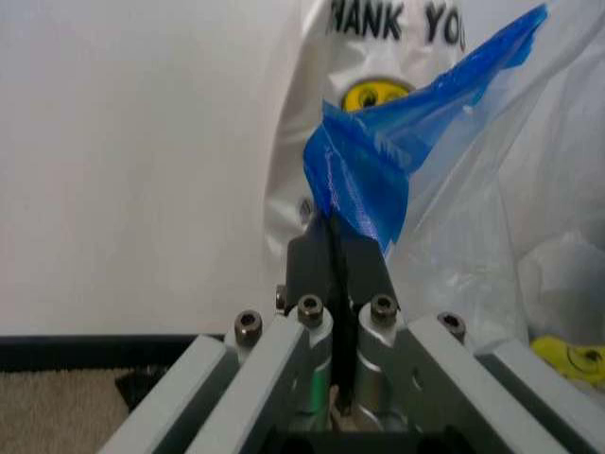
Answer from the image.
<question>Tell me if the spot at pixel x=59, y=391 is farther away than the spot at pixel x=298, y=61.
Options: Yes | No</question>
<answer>Yes</answer>
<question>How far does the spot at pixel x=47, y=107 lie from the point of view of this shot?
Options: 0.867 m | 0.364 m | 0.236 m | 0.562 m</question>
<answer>0.364 m</answer>
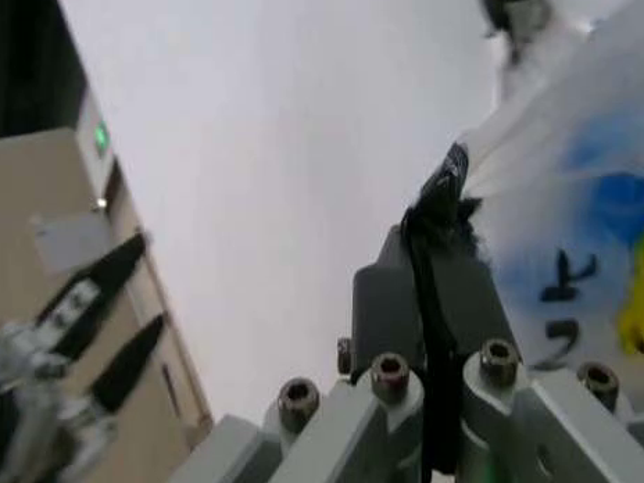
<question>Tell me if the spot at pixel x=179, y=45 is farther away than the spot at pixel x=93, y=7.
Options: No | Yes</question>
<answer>No</answer>
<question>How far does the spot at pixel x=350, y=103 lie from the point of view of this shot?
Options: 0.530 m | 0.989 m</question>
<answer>0.530 m</answer>
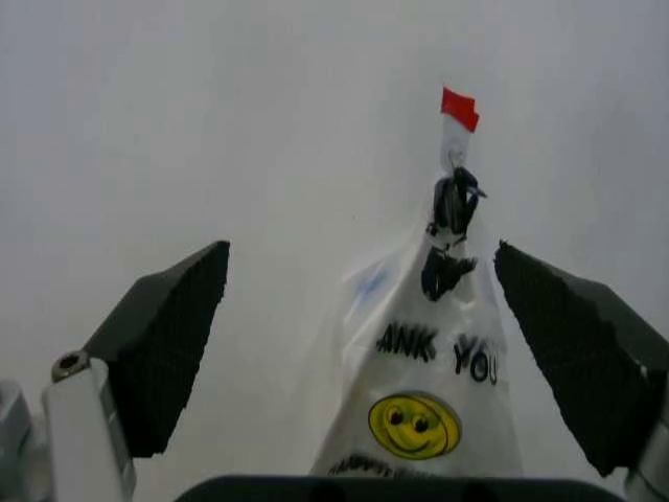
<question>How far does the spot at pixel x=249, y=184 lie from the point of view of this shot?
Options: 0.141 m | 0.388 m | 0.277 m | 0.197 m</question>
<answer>0.388 m</answer>
